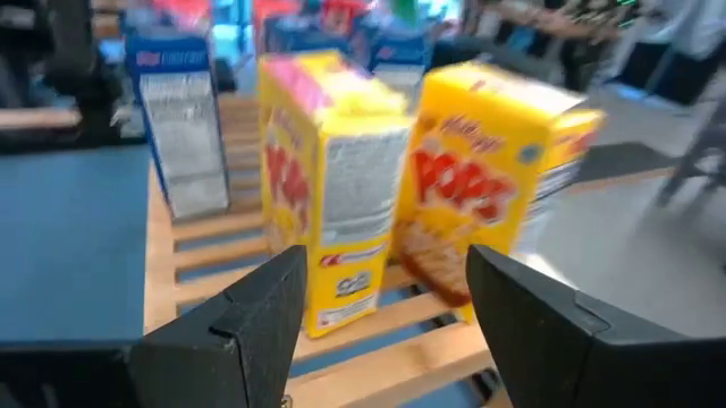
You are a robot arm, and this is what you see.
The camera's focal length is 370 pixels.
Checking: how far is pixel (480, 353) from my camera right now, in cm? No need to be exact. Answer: 20
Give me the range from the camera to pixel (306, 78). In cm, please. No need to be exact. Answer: 15
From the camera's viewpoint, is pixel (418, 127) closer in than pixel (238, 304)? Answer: nope
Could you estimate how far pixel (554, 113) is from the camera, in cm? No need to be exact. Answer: 15
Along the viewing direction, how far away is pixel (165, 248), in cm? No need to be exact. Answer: 24
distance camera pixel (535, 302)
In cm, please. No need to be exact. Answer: 7
